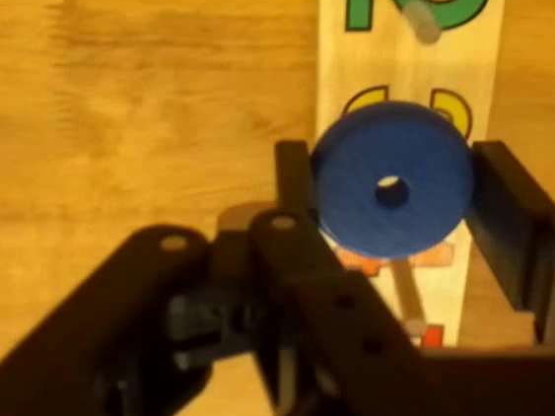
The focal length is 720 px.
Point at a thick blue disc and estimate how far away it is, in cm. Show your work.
Location: (362, 155)
Edges: (391, 99), (396, 259)
Size in the image = √((396 - 391)² + (259 - 99)²) = 160 px
Physical size ≈ 3.6 cm
Distance from the camera = focal length · physical size / size in the image = 720 · 3.6 / 160 = 16.2 cm
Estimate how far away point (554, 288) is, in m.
0.127
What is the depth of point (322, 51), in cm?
22.3
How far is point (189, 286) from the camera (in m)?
0.111
